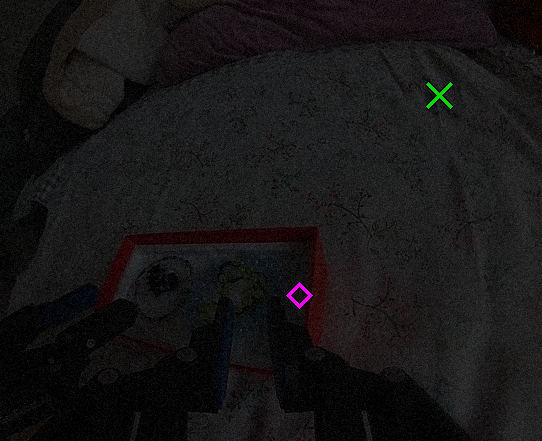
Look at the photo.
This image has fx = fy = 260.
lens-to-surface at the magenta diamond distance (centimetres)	16
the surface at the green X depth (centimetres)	24
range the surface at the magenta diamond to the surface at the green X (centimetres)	28
